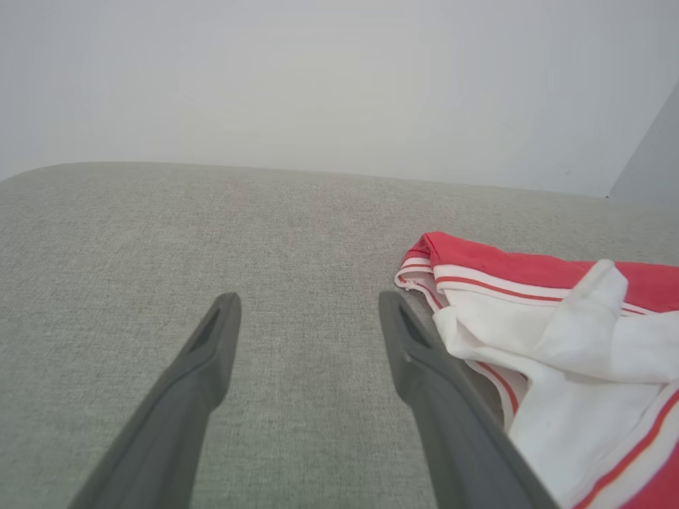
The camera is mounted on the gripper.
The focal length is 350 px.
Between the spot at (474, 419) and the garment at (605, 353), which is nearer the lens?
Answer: spot at (474, 419)
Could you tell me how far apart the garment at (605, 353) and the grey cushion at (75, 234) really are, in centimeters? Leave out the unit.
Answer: 33.8
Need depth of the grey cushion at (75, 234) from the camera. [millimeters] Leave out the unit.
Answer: 252
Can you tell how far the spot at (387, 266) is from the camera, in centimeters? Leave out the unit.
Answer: 25.0
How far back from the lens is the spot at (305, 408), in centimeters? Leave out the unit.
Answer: 16.6
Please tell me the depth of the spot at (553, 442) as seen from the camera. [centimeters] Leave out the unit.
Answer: 15.0
